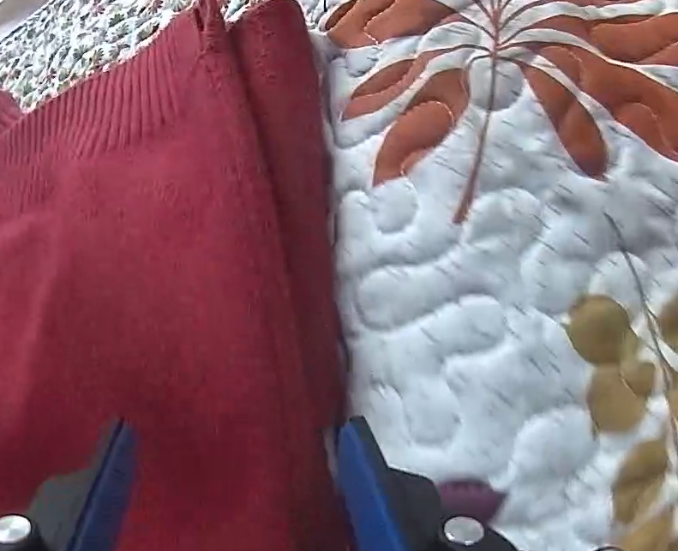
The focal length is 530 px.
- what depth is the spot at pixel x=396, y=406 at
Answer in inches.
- 6.0 inches
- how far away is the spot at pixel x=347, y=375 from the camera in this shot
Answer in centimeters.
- 16.5 centimeters
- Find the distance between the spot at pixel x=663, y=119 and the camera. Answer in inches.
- 5.4 inches
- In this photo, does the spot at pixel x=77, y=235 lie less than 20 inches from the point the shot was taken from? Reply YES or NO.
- YES
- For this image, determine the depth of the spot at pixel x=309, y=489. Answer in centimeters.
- 15.0 centimeters
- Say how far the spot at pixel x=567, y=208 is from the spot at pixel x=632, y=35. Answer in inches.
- 2.7 inches
